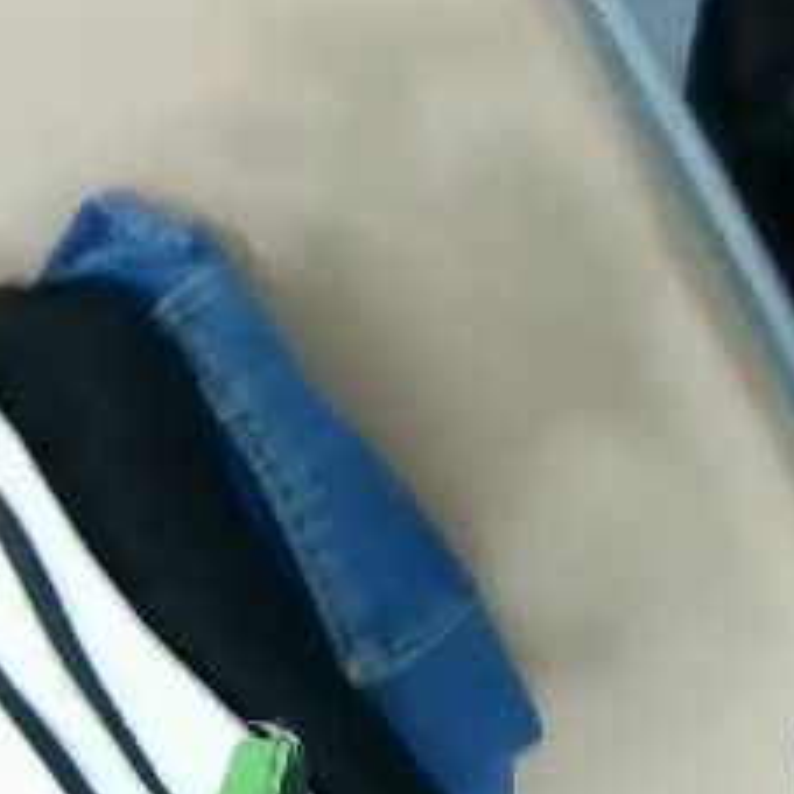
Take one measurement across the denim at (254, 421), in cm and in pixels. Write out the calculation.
Actual size ≈ 22.5 cm
Opposite edges: (88, 201), (512, 762)
Apparent size = √((512 − 88)² + (762 − 201)²) = 703 px
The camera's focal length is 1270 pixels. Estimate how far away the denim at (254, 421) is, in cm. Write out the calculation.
Distance from the camera = focal length × actual size / apparent size = 1270 × 22.5 / 703 = 40.6 cm
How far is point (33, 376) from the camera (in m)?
0.31
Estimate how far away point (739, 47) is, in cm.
35.9
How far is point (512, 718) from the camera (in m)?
0.41
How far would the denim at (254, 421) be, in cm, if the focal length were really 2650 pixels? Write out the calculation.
Distance from the camera = focal length × actual size / apparent size = 2650 × 22.5 / 703 = 84.8 cm
